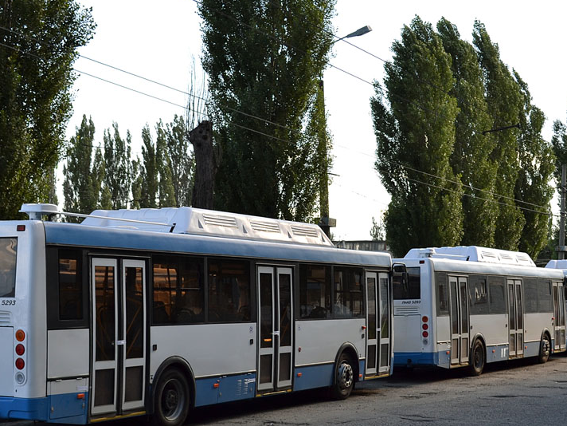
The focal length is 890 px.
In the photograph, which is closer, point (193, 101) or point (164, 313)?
point (164, 313)

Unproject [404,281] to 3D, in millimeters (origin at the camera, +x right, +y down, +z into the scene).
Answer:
(2937, 1646, 21515)

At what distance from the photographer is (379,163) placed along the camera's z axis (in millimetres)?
43094

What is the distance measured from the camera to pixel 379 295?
18844 millimetres

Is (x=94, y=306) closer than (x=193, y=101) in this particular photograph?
Yes

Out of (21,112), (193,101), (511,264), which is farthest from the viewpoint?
(193,101)

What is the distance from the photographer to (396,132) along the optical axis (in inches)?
1681

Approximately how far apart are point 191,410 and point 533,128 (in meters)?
42.2

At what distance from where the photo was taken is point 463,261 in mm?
23480

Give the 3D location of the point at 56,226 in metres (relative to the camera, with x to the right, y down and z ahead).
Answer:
(-2.85, 0.18, 11.37)

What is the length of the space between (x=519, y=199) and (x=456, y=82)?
9.09 meters

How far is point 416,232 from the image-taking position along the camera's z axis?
4144 centimetres

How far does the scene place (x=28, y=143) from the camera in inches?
835

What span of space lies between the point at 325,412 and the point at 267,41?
50.1ft

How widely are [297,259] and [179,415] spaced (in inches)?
158

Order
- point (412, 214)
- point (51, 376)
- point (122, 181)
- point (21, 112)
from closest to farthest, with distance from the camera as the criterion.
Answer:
point (51, 376)
point (21, 112)
point (412, 214)
point (122, 181)

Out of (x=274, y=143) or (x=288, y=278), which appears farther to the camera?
(x=274, y=143)

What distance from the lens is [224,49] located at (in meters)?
28.9

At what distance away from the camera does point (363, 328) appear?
18166 millimetres

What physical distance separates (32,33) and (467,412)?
13.4 metres

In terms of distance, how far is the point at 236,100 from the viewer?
1119 inches

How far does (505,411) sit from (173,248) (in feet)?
21.3

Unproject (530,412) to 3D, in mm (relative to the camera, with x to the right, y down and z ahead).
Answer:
(4204, 3392, 15032)
